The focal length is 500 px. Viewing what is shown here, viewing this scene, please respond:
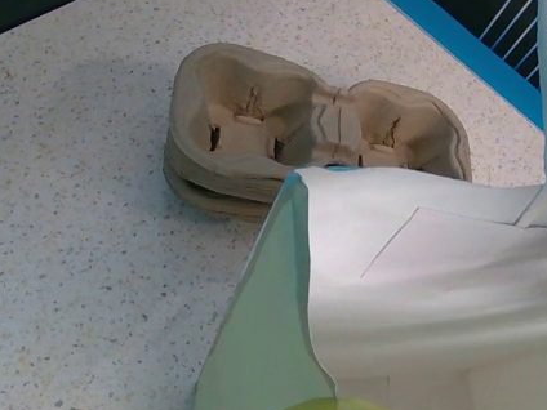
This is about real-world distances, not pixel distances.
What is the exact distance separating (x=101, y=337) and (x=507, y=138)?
43.0 centimetres

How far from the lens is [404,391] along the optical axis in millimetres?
337

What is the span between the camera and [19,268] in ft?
1.140

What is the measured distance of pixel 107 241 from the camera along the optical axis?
1.210 ft

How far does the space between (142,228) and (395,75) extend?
0.301 meters

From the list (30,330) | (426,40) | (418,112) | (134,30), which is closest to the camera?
(30,330)

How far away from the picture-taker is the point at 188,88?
32.8 centimetres

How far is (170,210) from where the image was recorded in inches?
15.37

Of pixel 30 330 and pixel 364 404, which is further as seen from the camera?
pixel 30 330

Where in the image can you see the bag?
(484, 281)

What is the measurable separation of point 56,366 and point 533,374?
29.6 cm

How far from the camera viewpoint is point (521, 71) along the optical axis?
57.7cm

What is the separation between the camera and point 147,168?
0.404 meters

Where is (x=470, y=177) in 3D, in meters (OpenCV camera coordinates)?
(0.144, -0.020, 0.356)

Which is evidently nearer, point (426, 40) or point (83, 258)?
point (83, 258)

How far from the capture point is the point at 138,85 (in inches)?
17.31

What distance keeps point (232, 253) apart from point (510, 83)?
15.79 inches

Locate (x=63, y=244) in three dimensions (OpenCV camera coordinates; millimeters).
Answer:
(-144, 28, 362)
